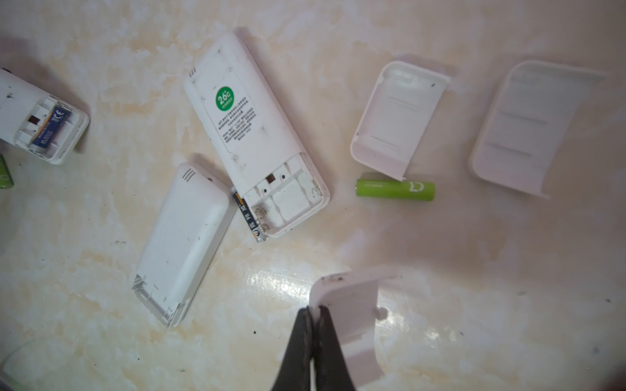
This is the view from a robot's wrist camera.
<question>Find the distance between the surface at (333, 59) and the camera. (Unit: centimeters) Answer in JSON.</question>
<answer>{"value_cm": 14.1}</answer>
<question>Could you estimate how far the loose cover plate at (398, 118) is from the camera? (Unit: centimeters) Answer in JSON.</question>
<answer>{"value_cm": 12.7}</answer>
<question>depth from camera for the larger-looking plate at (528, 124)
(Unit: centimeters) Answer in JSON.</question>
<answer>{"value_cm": 11.3}</answer>
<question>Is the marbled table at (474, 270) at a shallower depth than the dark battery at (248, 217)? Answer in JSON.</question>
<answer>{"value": true}</answer>
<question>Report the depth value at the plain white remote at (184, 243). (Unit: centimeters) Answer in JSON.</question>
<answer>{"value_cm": 16.7}</answer>
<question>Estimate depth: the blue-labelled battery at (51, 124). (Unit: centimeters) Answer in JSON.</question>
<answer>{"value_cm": 20.1}</answer>
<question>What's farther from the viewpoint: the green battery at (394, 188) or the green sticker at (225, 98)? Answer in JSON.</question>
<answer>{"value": "green sticker"}</answer>
